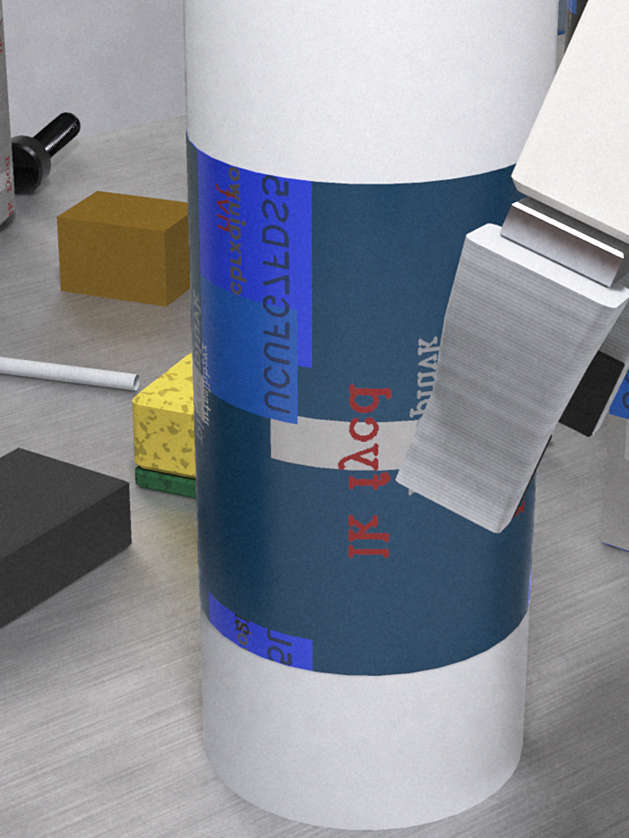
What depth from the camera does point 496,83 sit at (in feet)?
1.299

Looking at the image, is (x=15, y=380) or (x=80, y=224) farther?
(x=80, y=224)

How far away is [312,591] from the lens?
1.427ft

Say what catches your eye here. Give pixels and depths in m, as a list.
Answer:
- bolt [40,152]: 0.855 m

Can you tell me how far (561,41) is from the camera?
1.093 m

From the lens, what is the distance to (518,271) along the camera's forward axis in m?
0.312

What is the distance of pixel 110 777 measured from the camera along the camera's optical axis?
1.564 feet

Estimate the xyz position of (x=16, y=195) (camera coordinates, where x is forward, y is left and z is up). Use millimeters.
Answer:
(860, 124, 93)

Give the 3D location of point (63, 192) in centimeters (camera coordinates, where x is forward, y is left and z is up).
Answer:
(86.4, 10.5, 9.5)

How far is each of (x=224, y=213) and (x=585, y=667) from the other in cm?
17.3

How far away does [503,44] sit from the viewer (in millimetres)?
394

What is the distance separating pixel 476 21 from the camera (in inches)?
15.27

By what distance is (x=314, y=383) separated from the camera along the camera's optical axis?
1.361ft

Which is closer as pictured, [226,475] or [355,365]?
[355,365]

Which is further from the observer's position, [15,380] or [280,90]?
[15,380]

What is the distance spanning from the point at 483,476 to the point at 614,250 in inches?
1.72

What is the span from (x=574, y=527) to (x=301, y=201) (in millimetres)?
217

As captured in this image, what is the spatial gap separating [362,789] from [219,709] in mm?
38
